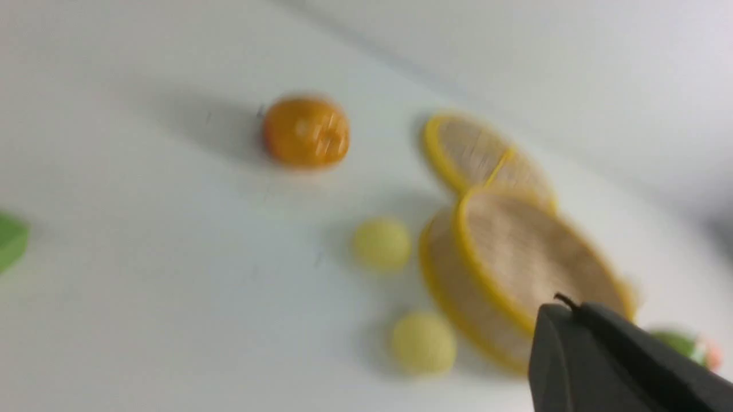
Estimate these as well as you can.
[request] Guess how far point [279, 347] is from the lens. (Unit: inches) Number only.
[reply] 14.4
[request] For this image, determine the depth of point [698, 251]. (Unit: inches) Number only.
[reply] 45.4
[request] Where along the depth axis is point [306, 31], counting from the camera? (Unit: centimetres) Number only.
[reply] 73.5
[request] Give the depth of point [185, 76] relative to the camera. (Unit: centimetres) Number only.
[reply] 52.0
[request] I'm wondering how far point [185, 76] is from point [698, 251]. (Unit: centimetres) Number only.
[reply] 113.6
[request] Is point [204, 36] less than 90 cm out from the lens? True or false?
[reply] true
